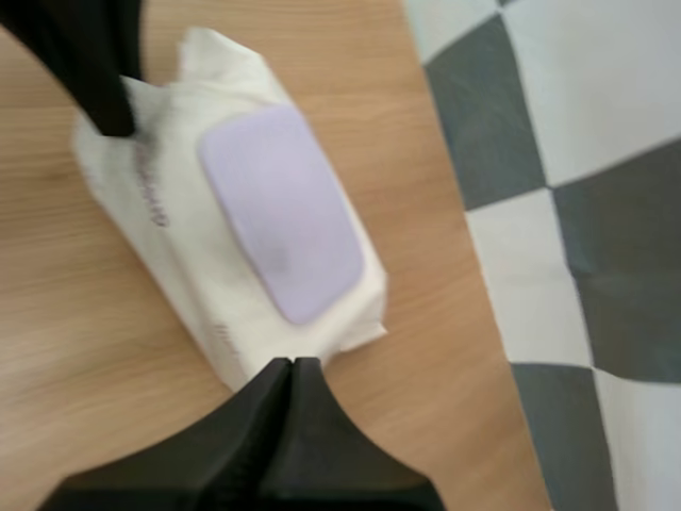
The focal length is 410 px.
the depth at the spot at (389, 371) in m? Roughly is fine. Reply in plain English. As far as I can tell, the spot at (389, 371) is 0.34 m from the camera.
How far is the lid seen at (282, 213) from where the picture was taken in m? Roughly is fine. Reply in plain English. The range from the camera to the lid seen at (282, 213) is 0.23 m.
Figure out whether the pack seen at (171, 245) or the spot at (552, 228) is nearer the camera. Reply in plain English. Looking at the spot at (552, 228) and the pack seen at (171, 245), the camera sits closer to the pack seen at (171, 245).
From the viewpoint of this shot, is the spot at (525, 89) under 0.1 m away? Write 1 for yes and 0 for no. 0
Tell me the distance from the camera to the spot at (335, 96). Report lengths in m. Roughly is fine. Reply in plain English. The spot at (335, 96) has a depth from the camera of 0.35 m.
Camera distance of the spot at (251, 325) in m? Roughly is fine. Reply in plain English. The distance between the lens and the spot at (251, 325) is 0.22 m.
